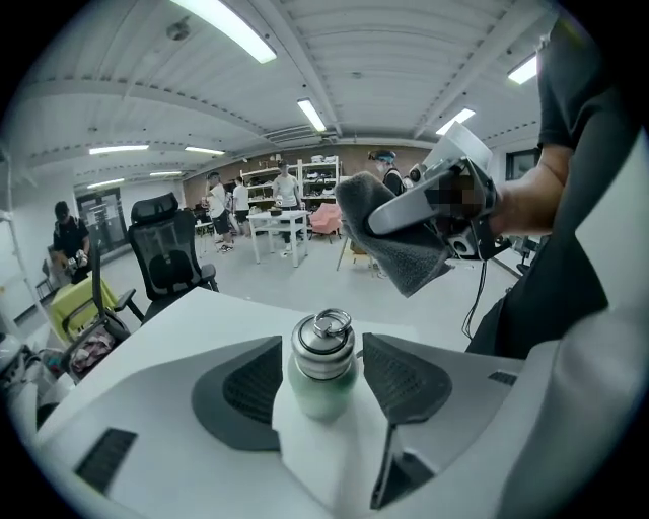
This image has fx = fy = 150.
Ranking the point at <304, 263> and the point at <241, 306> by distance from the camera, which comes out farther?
The point at <304, 263>.
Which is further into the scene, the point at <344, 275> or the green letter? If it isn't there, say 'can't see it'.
can't see it
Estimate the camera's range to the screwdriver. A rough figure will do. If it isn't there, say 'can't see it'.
can't see it
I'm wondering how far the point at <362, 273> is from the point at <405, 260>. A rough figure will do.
2.1 m.
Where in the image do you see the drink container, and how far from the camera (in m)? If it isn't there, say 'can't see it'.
<322, 366>, 0.1 m
